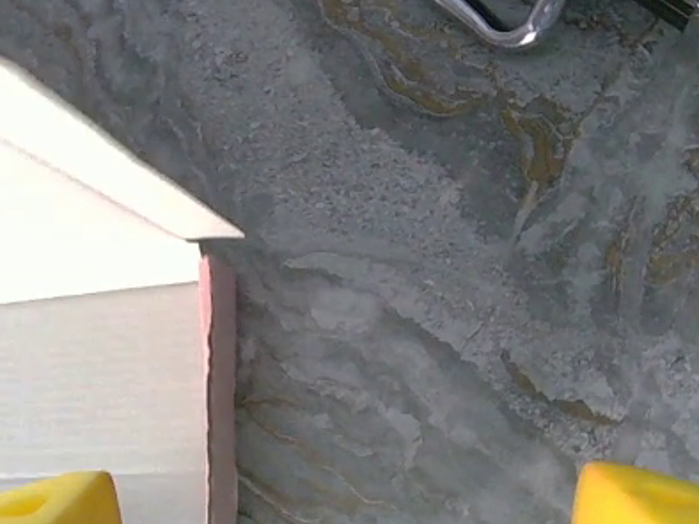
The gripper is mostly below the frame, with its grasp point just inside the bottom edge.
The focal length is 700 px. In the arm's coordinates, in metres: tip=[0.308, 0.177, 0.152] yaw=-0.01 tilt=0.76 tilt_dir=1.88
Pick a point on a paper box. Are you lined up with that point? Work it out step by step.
Paper box: pixel (15, 299)
Spot straight below the gripper: (467, 459)
Error right in the image ≈ -0.173 m
Error up in the image ≈ 0.061 m
Image right, in the arm's axes = (cos(yaw), sin(yaw)) = (cos(-0.01), sin(-0.01)) = (1.000, -0.010)
Image up, in the arm's axes = (-sin(yaw), cos(yaw)) = (0.010, 1.000)
Move = error right * image right + error up * image up = -0.173 * (1.000, -0.010) + 0.061 * (0.010, 1.000) = (-0.172, 0.063) m
Goal = tip + move = (0.308, 0.177) + (-0.172, 0.063) = (0.136, 0.240) m
Distance to move = sqrt((-0.172)^2 + 0.063^2) = 0.183 m
Lined up (within 0.02 m)? 0.183 >= 0.02, so no
